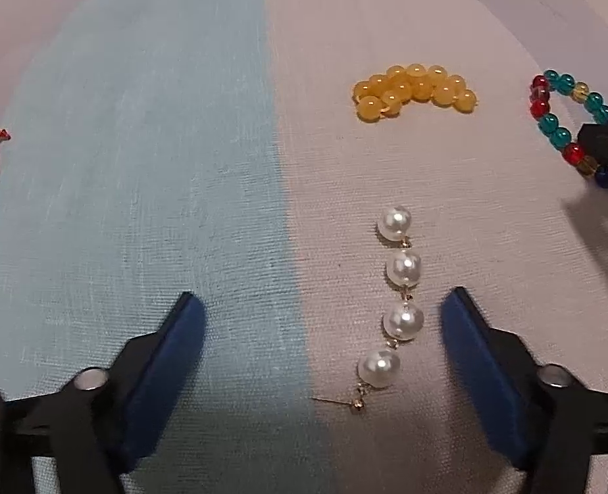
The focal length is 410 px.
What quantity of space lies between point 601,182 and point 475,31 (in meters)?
0.12

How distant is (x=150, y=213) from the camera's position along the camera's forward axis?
0.13m

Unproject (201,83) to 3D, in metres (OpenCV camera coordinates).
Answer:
(-0.048, -0.073, 0.170)

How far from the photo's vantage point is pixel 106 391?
2.84 inches

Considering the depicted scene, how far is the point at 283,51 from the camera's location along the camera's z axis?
18.2cm

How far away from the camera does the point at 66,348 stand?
10.9 cm

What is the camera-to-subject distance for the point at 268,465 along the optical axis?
3.77 inches

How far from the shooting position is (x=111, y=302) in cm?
11.7

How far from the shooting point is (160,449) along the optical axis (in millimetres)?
97

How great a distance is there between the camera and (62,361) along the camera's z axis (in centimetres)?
10.7

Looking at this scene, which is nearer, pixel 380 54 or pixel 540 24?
pixel 380 54

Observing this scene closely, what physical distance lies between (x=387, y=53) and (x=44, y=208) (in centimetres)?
17.3

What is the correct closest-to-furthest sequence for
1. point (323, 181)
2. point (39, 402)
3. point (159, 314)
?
point (39, 402) → point (159, 314) → point (323, 181)

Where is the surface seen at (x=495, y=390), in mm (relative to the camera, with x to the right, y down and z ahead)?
(41, 32, 77)

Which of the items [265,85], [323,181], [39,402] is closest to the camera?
[39,402]

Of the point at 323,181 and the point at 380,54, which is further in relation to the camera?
the point at 380,54

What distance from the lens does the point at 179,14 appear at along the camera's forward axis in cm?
21.1

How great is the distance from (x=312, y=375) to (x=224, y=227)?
0.181 ft

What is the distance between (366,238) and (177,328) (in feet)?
0.21

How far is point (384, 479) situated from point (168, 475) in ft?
0.19

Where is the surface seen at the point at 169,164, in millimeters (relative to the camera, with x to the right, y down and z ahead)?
(-51, -30, 144)

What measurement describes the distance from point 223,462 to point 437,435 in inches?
2.26

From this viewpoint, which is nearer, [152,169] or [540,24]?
[152,169]
